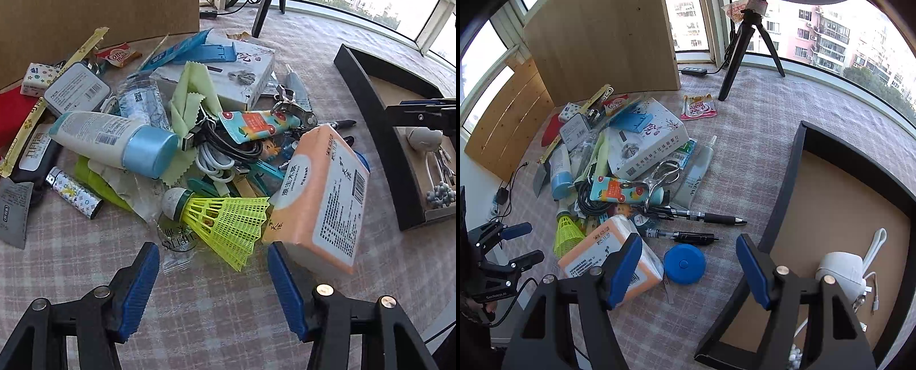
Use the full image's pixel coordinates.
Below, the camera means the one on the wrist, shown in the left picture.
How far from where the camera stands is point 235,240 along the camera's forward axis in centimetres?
15.0

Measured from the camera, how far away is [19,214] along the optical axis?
6.53 inches

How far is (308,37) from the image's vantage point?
38.4 centimetres

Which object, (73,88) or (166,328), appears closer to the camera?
(166,328)

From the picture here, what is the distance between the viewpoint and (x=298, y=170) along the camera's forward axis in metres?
0.178

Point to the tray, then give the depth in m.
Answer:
(363, 90), 0.290 m

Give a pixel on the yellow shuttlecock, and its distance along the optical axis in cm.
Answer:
[218, 220], 15.7 cm

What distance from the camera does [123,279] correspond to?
7.9cm

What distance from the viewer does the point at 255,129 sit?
21.5 centimetres

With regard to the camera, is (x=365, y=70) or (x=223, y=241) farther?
(x=365, y=70)

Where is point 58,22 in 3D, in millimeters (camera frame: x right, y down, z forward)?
(-273, -271, 224)

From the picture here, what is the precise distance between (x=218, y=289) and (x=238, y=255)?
0.186 feet

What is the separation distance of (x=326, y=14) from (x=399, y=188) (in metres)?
0.525

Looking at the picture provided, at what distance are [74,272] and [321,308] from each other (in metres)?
0.208

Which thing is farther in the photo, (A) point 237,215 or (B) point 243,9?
(B) point 243,9

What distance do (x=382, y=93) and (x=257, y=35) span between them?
26.1cm

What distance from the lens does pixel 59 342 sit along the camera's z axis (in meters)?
0.050

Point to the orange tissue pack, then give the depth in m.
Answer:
(322, 194), 0.157 m

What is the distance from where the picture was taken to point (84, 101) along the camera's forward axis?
215 mm

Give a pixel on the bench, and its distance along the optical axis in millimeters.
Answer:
(32, 269), 159 millimeters

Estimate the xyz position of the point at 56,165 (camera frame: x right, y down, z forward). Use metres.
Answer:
(-0.197, -0.023, 0.209)
